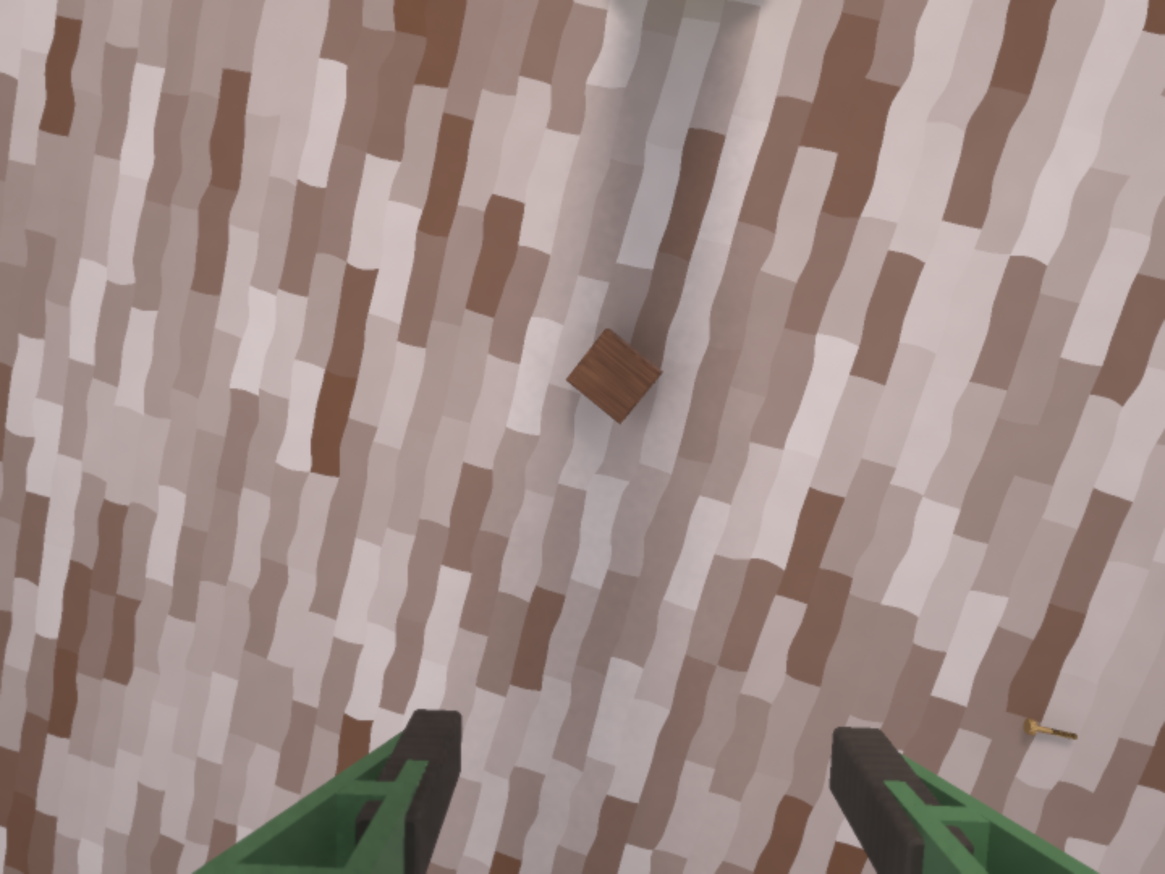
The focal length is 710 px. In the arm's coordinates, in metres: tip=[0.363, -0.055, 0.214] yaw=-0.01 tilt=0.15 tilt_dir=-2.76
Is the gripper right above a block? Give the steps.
Block: at (614, 376)
Going straight down, the gripper lands at: (683, 468)
Offset right in the image ≈ -0.034 m
Offset up in the image ≈ 0.046 m
Image right, in the arm's axes = (cos(yaw), sin(yaw)) = (cos(-0.01), sin(-0.01)) = (1.000, -0.010)
Image up, in the arm's axes = (-sin(yaw), cos(yaw)) = (0.010, 1.000)
Move = offset right * image right + offset up * image up = -0.034 * (1.000, -0.010) + 0.046 * (0.010, 1.000) = (-0.034, 0.046) m
Target = tip + move = (0.363, -0.055) + (-0.034, 0.046) = (0.329, -0.009) m
Length of the move = sqrt((-0.034)^2 + 0.046^2) = 0.057 m
Lined up (within 0.02 m)? 0.057 >= 0.02, so no
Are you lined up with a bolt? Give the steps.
Bolt: at (1033, 729)
Going straight down, the gripper lands at: (683, 468)
Offset right in the image ≈ 0.172 m
Offset up in the image ≈ -0.113 m
Image right, in the arm's axes = (cos(yaw), sin(yaw)) = (cos(-0.01), sin(-0.01)) = (1.000, -0.010)
Image up, in the arm's axes = (-sin(yaw), cos(yaw)) = (0.010, 1.000)
Move = offset right * image right + offset up * image up = 0.172 * (1.000, -0.010) + (-0.113) * (0.010, 1.000) = (0.171, -0.115) m
Target = tip + move = (0.363, -0.055) + (0.171, -0.115) = (0.534, -0.170) m
Length of the move = sqrt(0.171^2 + (-0.115)^2) = 0.206 m
Lined up (within 0.02 m)? 0.206 >= 0.02, so no
